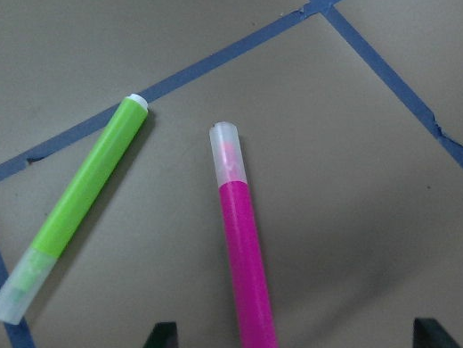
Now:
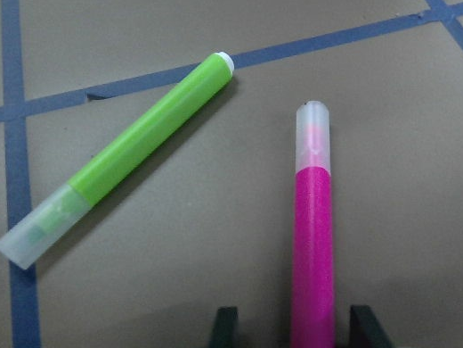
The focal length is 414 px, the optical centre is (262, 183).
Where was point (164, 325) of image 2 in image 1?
[140, 338]
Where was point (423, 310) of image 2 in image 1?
[338, 274]
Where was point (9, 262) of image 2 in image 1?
[2, 323]
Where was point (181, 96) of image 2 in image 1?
[106, 145]
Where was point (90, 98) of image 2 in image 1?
[30, 161]
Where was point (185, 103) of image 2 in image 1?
[112, 150]
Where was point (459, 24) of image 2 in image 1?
[337, 11]
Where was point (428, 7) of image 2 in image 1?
[308, 0]
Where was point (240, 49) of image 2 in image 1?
[150, 82]
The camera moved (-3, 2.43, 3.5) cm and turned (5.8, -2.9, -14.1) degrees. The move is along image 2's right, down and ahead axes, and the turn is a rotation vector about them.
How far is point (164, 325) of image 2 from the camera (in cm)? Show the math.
Same point in image 1: (140, 338)
Lens distortion: small
With the camera's turn undone = (140, 338) rotated by (-5.8, 2.9, 14.1) degrees = (118, 351)
Shift in x = 118 - 164 = -46 px
Pixels from centre = 118 - 262 = -144 px
Depth = (focal length * move right - pixels from centre * move ahead) / shift = (414 * (-3) - (-144) * 3.5) / (-46) = (-1242 - (-504)) / (-46) = -738 / (-46) = 16.0 cm
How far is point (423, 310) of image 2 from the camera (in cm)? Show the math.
Same point in image 1: (338, 274)
Lens distortion: small
With the camera's turn undone = (338, 274) rotated by (-5.8, 2.9, 14.1) degrees = (332, 339)
Shift in x = 332 - 423 = -91 px
Pixels from centre = 332 - 262 = 70 px
Depth = (focal length * move right - pixels from centre * move ahead) / shift = (414 * (-3) - 70 * 3.5) / (-91) = (-1242 - 245) / (-91) = -1487 / (-91) = 16.3 cm
